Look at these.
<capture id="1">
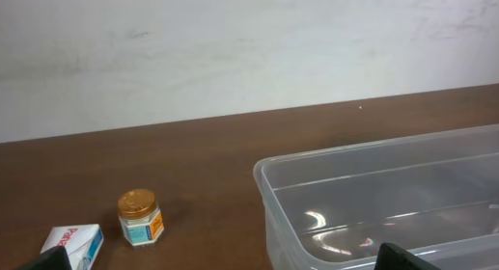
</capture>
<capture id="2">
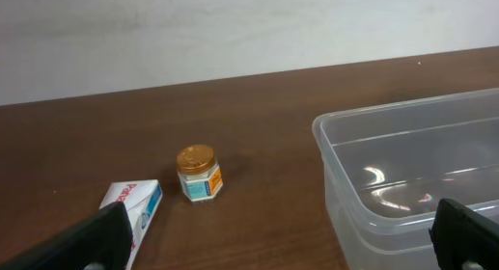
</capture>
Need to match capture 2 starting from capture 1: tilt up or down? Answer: down
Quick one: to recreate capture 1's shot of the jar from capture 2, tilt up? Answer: yes
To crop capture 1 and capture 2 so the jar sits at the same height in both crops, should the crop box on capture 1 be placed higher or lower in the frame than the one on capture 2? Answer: lower
